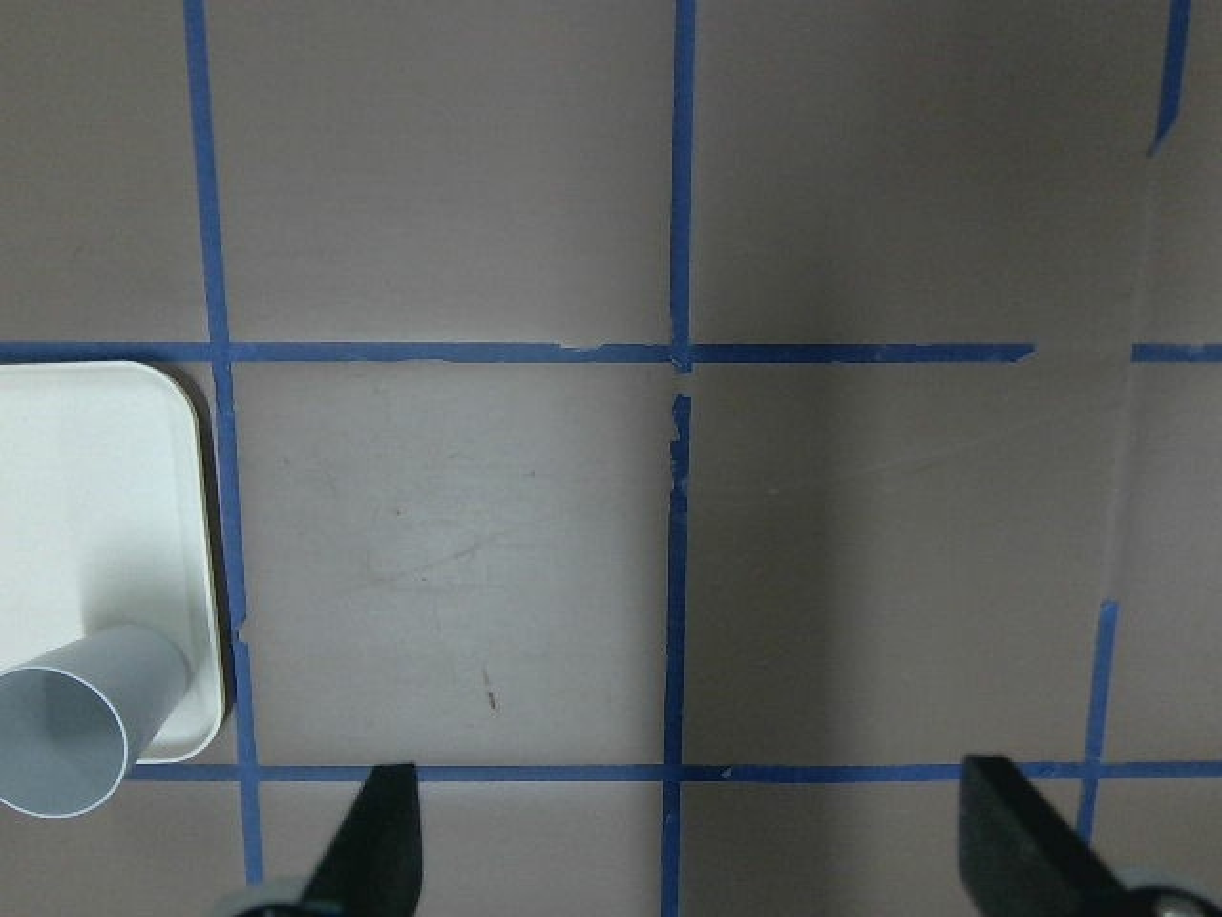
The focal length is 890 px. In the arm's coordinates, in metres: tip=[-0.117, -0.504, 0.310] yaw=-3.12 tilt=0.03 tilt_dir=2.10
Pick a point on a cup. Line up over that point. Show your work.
Cup: pixel (90, 734)
Where the gripper would land: (635, 487)
Gap right in the picture ≈ -0.288 m
Gap up in the picture ≈ -0.119 m
Picture right, in the arm's axes = (cos(yaw), sin(yaw)) = (cos(-3.12), sin(-3.12)) = (-1.000, -0.022)
Picture up, in the arm's axes = (-sin(yaw), cos(yaw)) = (0.022, -1.000)
Move = gap right * picture right + gap up * picture up = -0.288 * (-1.000, -0.022) + (-0.119) * (0.022, -1.000) = (0.285, 0.125) m
Goal = tip + move = (-0.117, -0.504) + (0.285, 0.125) = (0.168, -0.379) m
Length of the move = sqrt(0.285^2 + 0.125^2) = 0.311 m
Already lined up (within 0.02 m)? 0.311 >= 0.02, so no
